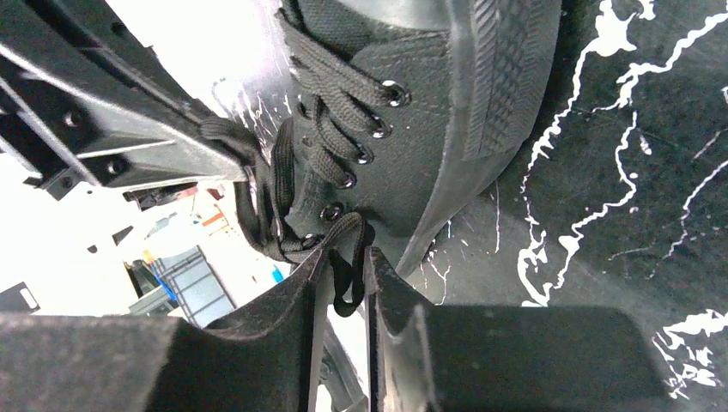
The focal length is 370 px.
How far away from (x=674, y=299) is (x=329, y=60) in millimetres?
121

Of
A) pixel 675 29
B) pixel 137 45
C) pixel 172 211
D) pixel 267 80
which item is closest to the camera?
pixel 675 29

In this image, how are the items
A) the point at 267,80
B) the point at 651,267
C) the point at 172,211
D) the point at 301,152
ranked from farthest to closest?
the point at 172,211 > the point at 267,80 > the point at 301,152 > the point at 651,267

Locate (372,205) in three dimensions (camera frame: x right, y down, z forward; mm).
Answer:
(3, -2, 143)

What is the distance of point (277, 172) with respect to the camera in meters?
0.161

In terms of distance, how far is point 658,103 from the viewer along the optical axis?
8.6 cm

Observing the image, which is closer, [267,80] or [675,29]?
[675,29]

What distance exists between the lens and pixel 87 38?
0.501ft

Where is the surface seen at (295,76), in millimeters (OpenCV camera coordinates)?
(-23, -44, 122)

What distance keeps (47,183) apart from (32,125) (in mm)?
27

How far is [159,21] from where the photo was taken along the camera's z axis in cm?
49.4

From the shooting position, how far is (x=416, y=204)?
134 mm

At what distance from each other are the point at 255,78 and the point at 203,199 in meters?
0.657

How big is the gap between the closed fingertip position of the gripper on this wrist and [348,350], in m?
0.541

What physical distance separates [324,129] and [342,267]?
0.182 feet

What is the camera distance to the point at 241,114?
396mm

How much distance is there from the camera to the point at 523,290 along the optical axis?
0.164 metres

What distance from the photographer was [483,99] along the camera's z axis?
0.089 meters

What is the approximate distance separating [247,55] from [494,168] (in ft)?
0.786

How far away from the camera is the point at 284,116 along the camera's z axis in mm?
292

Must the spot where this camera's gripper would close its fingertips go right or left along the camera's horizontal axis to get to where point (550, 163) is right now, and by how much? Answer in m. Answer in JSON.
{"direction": "right", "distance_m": 0.067}

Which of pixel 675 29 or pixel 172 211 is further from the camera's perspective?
pixel 172 211

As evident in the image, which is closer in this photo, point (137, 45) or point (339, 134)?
point (339, 134)

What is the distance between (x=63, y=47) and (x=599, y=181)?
0.653 feet

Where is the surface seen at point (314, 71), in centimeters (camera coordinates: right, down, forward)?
(-1.5, -4.1, 10.9)

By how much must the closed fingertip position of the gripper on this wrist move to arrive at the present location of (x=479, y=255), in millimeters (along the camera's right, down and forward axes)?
(62, 4, 28)

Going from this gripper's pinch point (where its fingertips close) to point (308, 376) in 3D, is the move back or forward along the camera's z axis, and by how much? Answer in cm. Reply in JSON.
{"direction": "back", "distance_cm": 6.5}
